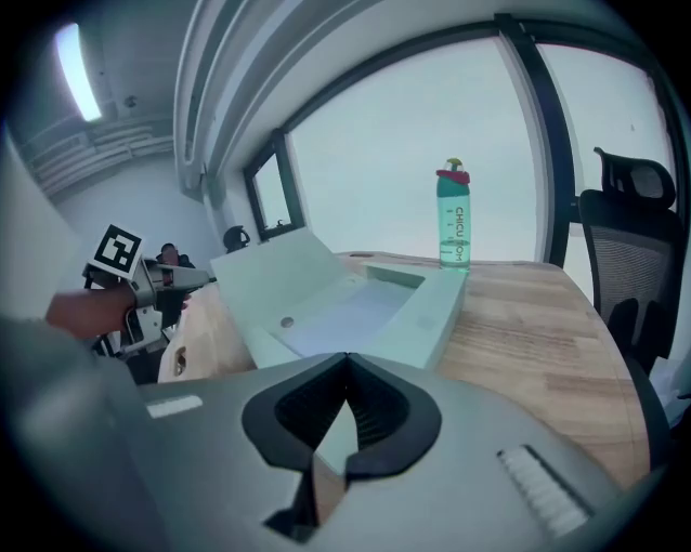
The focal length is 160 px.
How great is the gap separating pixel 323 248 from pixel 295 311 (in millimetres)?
231

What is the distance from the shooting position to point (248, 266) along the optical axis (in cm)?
38.1

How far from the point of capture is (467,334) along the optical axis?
0.642 feet

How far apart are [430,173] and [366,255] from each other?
515mm

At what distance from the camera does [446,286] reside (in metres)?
0.227

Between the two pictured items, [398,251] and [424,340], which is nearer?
[424,340]

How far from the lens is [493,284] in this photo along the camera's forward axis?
284 mm

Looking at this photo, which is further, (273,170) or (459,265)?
(273,170)

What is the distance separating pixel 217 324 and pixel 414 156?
1.028 meters

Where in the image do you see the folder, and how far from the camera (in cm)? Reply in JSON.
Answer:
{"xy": [356, 309], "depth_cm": 30.7}

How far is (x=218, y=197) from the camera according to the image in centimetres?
196.0

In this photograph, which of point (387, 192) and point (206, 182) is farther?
point (206, 182)

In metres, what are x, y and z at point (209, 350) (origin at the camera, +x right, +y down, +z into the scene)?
(-0.282, 0.155, 0.266)

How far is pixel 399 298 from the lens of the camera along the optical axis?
301 mm

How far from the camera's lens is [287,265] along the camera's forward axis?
1.380 feet

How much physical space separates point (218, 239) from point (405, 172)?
2.589 meters

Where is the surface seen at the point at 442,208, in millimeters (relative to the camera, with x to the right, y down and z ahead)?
(220, -154, 321)

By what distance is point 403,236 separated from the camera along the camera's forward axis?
0.887 metres
